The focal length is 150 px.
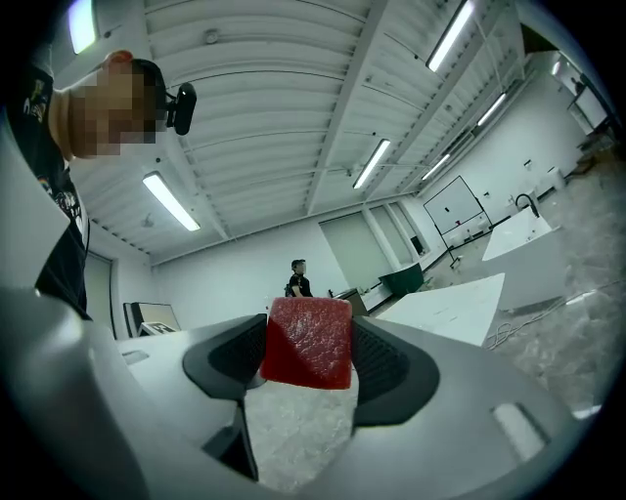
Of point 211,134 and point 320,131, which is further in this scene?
point 320,131

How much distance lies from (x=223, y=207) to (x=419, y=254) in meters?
5.70

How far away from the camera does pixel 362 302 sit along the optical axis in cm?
263.7

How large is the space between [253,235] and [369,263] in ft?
9.98

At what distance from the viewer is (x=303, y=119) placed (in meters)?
1.54

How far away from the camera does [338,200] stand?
3.92 m

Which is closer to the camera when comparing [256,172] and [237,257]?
[256,172]

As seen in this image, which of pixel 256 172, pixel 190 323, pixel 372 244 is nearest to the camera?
pixel 256 172

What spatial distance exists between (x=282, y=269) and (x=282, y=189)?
5.444 ft

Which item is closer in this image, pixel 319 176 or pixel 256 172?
pixel 256 172

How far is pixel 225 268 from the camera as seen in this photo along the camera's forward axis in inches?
115.91

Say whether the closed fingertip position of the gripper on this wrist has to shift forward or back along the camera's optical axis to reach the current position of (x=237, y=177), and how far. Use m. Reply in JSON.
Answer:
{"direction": "forward", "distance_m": 1.844}

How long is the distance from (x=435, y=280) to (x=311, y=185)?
3.59 metres

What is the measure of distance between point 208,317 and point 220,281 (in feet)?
2.66

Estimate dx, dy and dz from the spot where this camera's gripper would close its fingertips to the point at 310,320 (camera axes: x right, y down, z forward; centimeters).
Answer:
(0.6, 0.2, -0.7)

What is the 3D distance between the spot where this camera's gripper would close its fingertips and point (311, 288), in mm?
3160

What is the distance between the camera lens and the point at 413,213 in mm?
4752

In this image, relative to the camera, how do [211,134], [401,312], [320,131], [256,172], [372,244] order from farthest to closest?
[372,244] → [256,172] → [320,131] → [211,134] → [401,312]

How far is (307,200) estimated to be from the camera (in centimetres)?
328.0

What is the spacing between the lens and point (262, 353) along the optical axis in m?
0.09

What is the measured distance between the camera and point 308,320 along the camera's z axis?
99 millimetres

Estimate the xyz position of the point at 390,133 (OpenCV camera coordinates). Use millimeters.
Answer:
(1510, -2130, 2201)

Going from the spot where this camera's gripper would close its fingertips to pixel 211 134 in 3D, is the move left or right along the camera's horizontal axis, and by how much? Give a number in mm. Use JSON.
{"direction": "left", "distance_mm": 1102}

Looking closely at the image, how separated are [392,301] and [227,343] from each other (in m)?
3.87

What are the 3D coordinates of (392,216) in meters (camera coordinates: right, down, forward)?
(2.736, -0.968, 4.539)

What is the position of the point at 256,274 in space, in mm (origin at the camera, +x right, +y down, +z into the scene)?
(-1175, 645, 3032)

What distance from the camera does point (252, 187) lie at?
2276 mm
